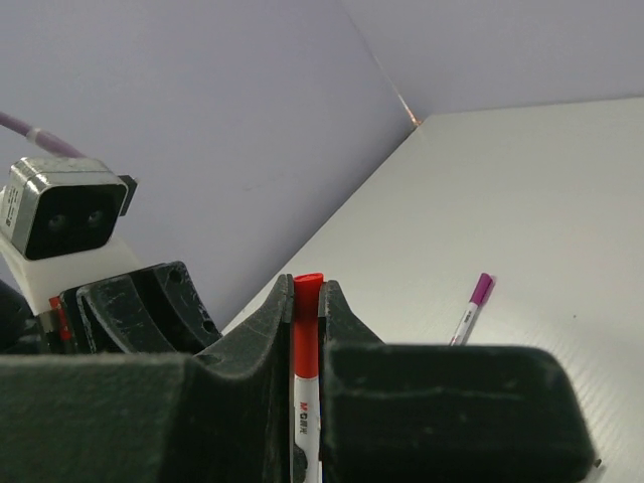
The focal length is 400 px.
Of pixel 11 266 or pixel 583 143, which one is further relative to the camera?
pixel 583 143

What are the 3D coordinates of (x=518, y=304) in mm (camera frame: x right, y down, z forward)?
(196, 68, 408)

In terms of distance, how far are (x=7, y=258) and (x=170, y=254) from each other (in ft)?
1.823

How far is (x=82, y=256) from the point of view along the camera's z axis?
0.191 m

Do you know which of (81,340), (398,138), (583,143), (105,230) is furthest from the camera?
(398,138)

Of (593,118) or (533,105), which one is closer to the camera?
(593,118)

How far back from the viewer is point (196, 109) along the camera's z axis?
26.80 inches

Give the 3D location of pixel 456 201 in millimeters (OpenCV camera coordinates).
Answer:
(189, -55, 590)

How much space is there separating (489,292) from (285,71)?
54.7cm

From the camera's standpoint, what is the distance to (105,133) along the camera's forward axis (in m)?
0.622

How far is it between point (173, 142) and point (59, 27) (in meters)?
0.216

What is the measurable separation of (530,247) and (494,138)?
10.40 inches

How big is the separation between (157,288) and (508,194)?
47.6 centimetres

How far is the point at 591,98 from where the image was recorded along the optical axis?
561mm

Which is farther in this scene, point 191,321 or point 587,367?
point 587,367

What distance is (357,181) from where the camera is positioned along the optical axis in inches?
34.23

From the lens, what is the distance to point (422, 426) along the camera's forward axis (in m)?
0.035

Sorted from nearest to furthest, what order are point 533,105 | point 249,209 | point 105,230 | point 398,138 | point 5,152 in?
point 105,230
point 5,152
point 533,105
point 249,209
point 398,138

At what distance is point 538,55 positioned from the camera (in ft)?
1.865

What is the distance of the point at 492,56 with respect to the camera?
0.624 m

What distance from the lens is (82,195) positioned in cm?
17.5

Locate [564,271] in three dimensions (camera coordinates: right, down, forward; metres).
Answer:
(0.241, 0.033, 0.404)
